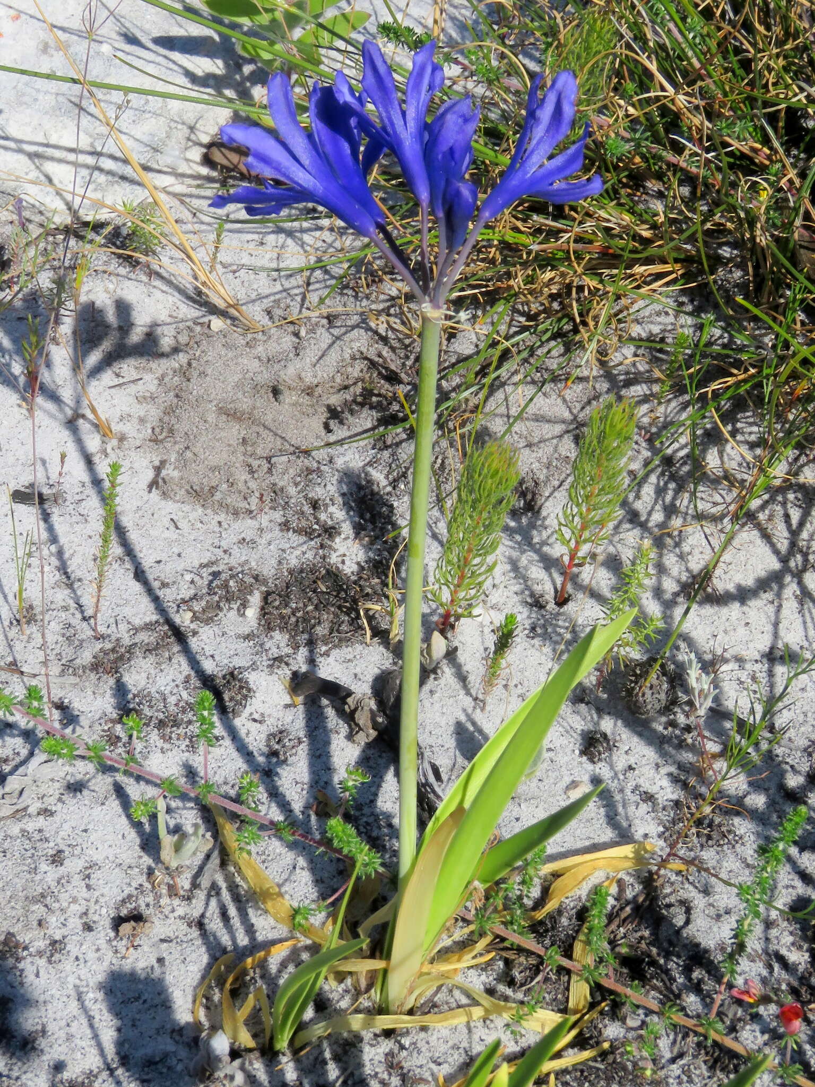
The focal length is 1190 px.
Relative to the camera, the green flower stem sits at a depth of 429 millimetres.
In this photo, of point <280, 679> and the blue petal at <401, 120>, the more distant one is point <280, 679>.
The estimated distance from the green flower stem at <416, 593> to the blue petal at <401, 120> is 162 millimetres.
